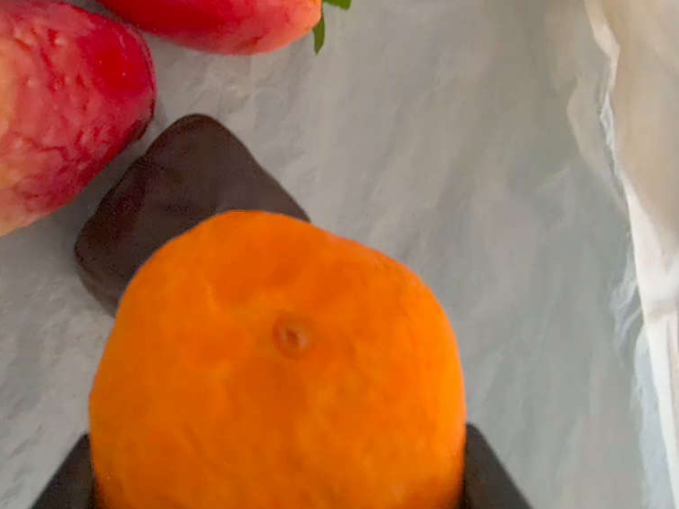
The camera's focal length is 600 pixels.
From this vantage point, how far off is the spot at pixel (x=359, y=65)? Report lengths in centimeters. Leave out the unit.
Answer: 21.7
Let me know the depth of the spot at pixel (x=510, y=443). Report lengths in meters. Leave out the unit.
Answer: 0.289
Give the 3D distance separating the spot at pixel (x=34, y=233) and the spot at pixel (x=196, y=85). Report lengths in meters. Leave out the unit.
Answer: 0.063
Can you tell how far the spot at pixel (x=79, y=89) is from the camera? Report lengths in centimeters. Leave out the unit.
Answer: 13.0
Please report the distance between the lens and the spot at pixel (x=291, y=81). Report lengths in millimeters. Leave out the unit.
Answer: 201
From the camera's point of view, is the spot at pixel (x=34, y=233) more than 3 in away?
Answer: Yes
